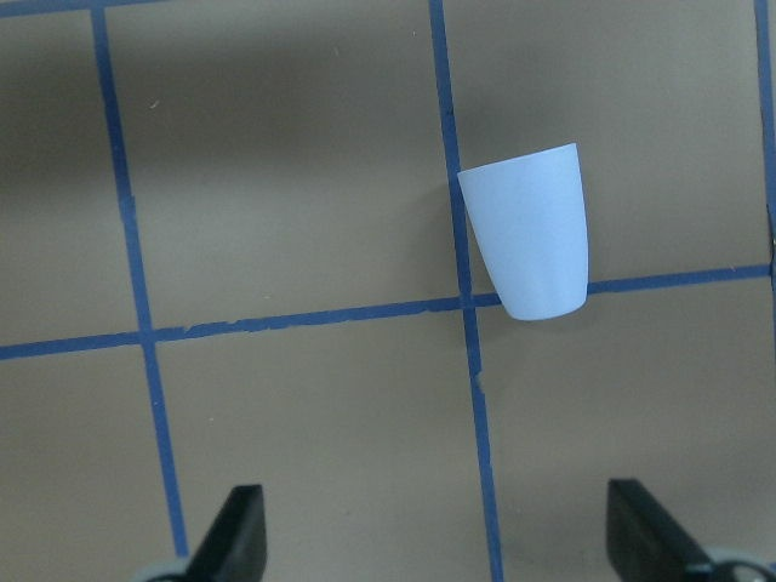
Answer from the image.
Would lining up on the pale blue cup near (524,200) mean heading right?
Yep
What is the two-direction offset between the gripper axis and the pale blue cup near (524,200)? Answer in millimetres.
Right 68 millimetres / up 94 millimetres.
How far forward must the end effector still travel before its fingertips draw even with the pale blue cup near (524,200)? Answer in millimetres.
Approx. 195 millimetres.
